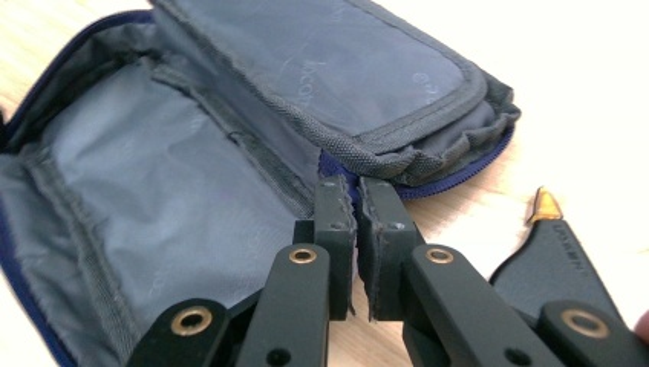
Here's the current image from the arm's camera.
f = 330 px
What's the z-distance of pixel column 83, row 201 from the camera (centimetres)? 17.4
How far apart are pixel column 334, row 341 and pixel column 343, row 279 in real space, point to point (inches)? 2.5
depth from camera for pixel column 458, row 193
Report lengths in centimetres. 14.0
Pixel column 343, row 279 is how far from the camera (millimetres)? 77
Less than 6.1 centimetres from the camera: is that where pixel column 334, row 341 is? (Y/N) N.
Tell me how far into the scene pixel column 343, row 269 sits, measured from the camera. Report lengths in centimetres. 7.7
